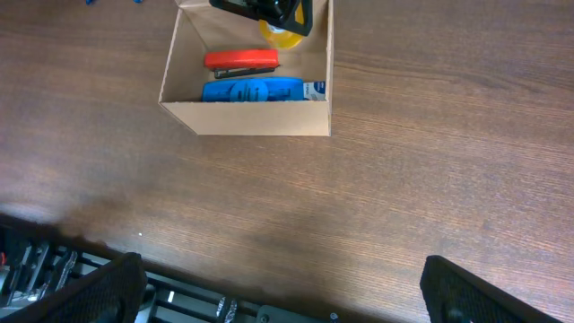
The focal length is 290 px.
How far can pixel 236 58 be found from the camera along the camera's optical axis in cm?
40.3

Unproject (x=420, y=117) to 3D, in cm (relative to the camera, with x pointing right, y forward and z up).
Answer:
(17.7, 37.8, 5.5)

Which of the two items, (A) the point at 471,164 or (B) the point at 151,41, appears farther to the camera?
(B) the point at 151,41

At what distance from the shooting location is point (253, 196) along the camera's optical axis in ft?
1.27

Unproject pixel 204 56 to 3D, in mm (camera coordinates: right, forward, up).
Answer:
(-115, 420, 150)

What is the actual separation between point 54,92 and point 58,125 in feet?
0.22

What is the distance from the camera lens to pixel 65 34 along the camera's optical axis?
20.77 inches

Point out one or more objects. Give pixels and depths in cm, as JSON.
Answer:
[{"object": "blue flat box", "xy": [256, 90], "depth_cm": 39.5}]

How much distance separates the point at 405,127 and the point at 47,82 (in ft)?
1.95

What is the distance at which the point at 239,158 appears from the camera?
404mm

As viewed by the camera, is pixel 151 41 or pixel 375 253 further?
pixel 151 41

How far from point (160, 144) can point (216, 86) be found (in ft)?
0.40

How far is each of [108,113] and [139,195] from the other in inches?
6.01

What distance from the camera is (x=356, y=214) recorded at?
35.8 centimetres

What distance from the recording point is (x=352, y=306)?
0.33 meters

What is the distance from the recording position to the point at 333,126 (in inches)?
15.53

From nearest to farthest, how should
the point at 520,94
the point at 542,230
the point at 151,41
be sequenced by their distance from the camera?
the point at 542,230, the point at 520,94, the point at 151,41

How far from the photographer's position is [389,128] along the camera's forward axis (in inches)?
14.98
